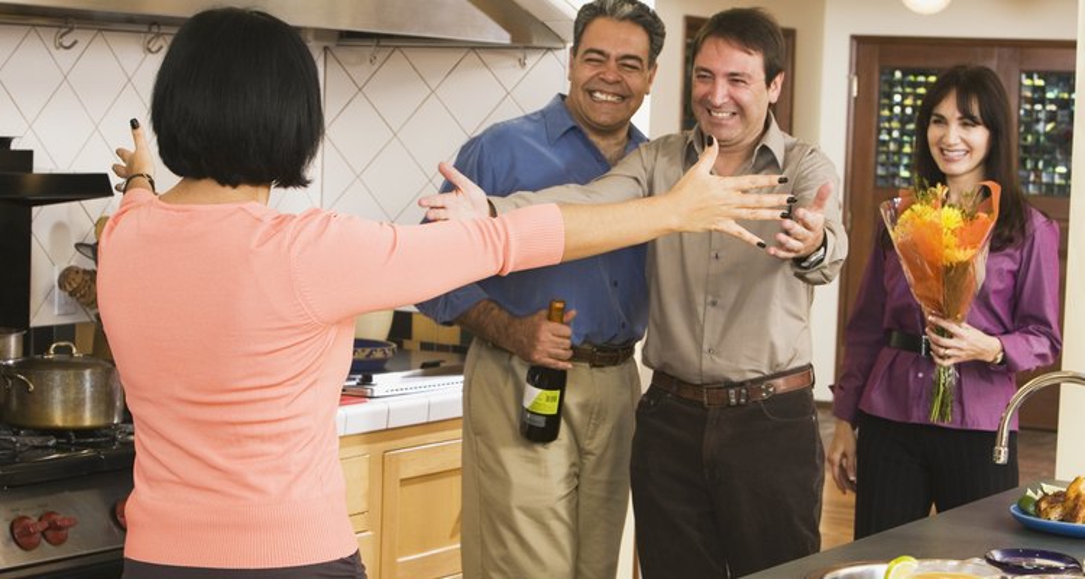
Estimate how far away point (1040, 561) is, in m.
2.145
